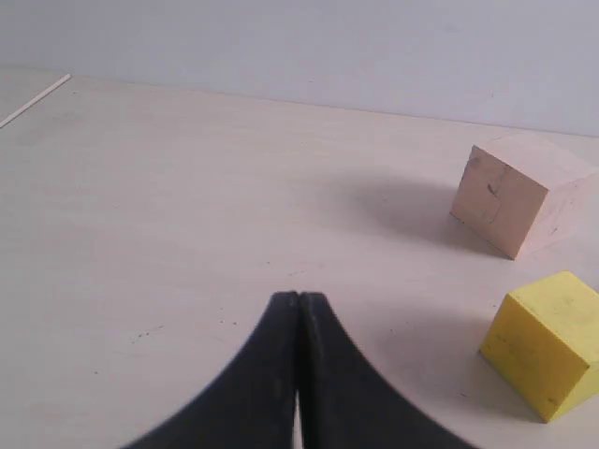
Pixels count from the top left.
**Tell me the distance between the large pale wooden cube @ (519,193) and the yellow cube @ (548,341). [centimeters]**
15.5 cm

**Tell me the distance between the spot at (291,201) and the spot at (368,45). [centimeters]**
25.9 cm

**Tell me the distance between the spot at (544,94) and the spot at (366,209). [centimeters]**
33.2 cm

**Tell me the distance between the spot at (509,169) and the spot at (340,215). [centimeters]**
15.3 cm

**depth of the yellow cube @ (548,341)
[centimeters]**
27.2 cm

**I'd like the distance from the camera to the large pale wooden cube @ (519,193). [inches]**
15.4 in

